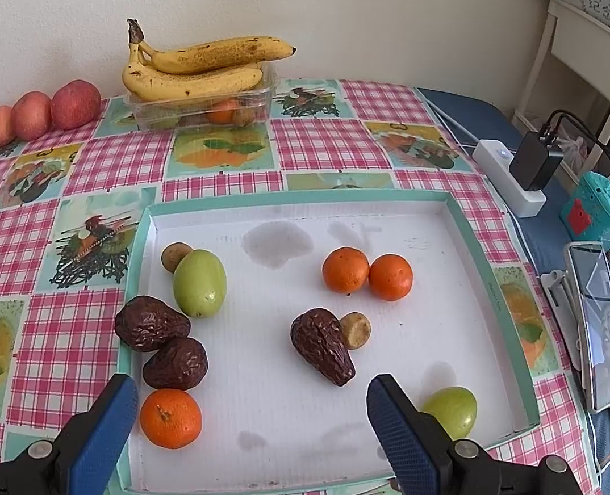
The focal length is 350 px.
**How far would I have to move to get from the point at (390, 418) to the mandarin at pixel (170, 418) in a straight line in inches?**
5.4 in

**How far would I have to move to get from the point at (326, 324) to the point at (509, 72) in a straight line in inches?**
25.0 in

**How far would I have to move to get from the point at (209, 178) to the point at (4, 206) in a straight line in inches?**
10.3 in

